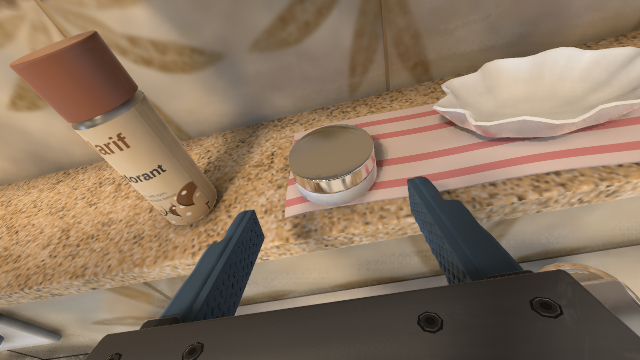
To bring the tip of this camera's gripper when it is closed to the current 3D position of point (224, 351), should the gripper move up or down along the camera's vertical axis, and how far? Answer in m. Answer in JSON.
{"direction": "down", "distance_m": 0.020}

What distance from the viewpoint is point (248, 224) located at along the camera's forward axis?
141 mm

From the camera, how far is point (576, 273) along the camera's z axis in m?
0.15

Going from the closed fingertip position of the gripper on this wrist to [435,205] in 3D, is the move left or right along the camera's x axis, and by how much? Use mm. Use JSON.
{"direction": "right", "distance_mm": 41}

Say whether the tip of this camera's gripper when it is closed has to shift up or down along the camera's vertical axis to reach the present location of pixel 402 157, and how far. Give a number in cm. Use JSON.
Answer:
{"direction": "up", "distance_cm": 3.6}

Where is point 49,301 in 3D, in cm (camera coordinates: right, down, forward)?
(-28.3, 12.7, 28.6)

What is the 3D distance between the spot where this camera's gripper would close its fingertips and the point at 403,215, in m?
0.07

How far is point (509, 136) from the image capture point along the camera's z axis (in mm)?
204

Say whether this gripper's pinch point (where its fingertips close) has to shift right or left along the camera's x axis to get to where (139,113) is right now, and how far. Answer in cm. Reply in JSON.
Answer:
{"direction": "left", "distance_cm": 12.5}

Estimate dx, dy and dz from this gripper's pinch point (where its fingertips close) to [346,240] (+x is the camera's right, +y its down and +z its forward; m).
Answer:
(0.013, 0.029, 0.053)

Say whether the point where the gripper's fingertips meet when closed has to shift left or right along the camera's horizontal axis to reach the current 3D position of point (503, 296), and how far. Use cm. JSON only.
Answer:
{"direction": "right", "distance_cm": 3.0}

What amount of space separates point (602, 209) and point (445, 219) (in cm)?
21.8

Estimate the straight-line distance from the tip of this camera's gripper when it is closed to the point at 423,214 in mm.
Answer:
52

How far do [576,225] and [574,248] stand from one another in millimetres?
45

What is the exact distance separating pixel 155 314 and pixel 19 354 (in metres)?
0.27

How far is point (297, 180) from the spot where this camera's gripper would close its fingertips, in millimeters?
64

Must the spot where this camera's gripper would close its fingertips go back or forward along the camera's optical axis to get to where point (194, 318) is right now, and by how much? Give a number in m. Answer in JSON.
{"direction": "back", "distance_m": 0.064}

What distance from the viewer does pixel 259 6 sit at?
0.25 m

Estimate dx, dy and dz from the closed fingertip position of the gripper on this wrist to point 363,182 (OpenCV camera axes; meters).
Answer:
(0.026, -0.015, 0.051)

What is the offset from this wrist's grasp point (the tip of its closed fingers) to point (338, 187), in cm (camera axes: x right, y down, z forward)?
(0.7, -1.1, 4.4)
